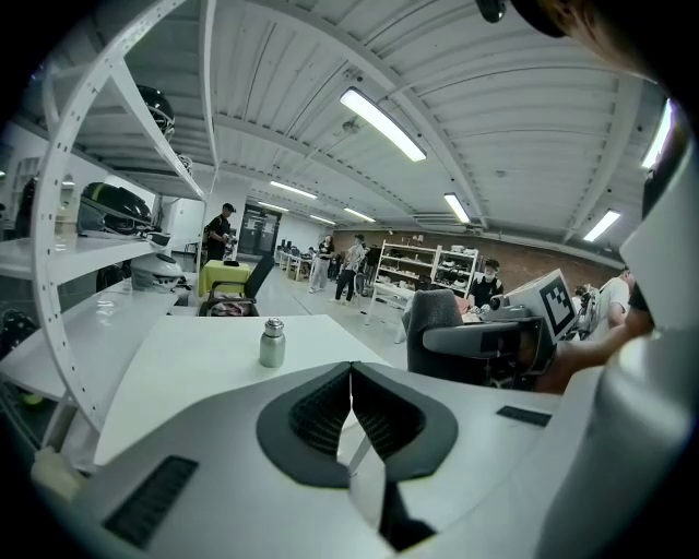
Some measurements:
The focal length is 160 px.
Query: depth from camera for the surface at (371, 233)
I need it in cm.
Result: 556.6 cm from the camera.
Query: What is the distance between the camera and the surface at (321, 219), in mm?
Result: Around 5420 mm.
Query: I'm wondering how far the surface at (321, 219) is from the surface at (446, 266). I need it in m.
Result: It's about 4.125 m.
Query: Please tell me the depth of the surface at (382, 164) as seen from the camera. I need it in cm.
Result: The surface at (382, 164) sits about 259.4 cm away.
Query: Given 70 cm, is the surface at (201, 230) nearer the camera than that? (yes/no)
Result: No
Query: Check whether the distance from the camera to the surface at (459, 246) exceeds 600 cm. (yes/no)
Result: No
